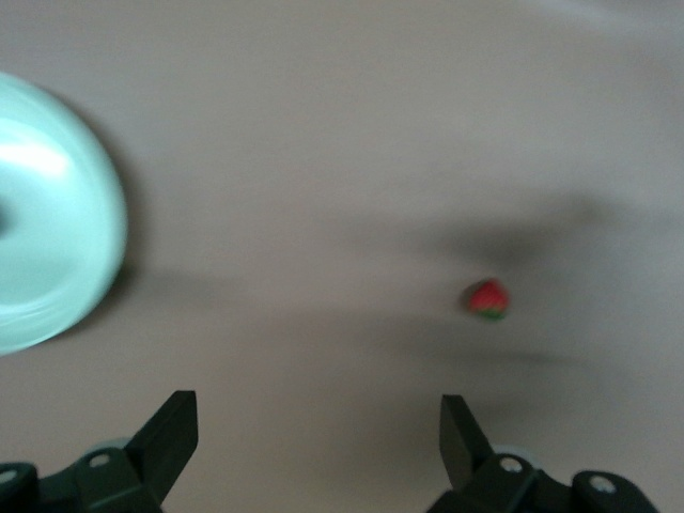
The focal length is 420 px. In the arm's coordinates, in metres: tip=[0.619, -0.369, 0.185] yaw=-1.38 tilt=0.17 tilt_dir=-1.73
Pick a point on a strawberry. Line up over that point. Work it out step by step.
Strawberry: at (487, 301)
Where the gripper would land: (296, 303)
Gap right in the picture ~ 0.164 m
Gap up in the picture ~ -0.004 m
Picture right, in the arm's axes = (cos(yaw), sin(yaw)) = (cos(-1.38), sin(-1.38)) = (0.190, -0.982)
Picture up, in the arm's axes = (-sin(yaw), cos(yaw)) = (0.982, 0.190)
Move = gap right * picture right + gap up * picture up = 0.164 * (0.190, -0.982) + (-0.004) * (0.982, 0.190) = (0.027, -0.162) m
New position = tip + move = (0.619, -0.369) + (0.027, -0.162) = (0.646, -0.531) m
Length of the move = sqrt(0.027**2 + (-0.162)**2) = 0.164 m
Lined up already (within 0.02 m)? 0.164 >= 0.02, so no
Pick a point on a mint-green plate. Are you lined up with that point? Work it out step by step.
Mint-green plate: at (62, 208)
Where the gripper would land: (296, 303)
Gap right in the picture ~ -0.168 m
Gap up in the picture ~ 0.084 m
Picture right, in the arm's axes = (cos(yaw), sin(yaw)) = (cos(-1.38), sin(-1.38)) = (0.190, -0.982)
Picture up, in the arm's axes = (-sin(yaw), cos(yaw)) = (0.982, 0.190)
Move = gap right * picture right + gap up * picture up = -0.168 * (0.190, -0.982) + 0.084 * (0.982, 0.190) = (0.051, 0.181) m
New position = tip + move = (0.619, -0.369) + (0.051, 0.181) = (0.670, -0.188) m
Length of the move = sqrt(0.051**2 + 0.181**2) = 0.188 m
Lined up (within 0.02 m)? 0.188 >= 0.02, so no
